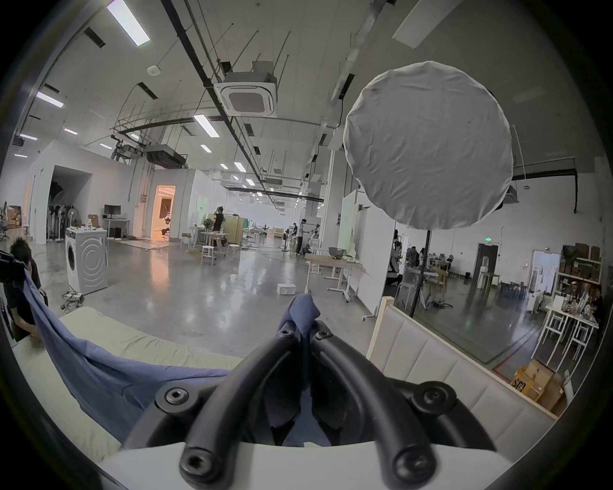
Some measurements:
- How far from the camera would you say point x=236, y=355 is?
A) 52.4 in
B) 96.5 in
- A
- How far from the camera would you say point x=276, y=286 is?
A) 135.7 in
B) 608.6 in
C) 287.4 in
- A
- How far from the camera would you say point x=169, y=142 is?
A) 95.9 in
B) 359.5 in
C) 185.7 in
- C
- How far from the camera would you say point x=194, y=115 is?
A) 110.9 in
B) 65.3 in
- A
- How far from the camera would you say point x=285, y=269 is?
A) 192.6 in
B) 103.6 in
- A
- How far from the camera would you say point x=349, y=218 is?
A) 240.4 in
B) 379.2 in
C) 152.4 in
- C
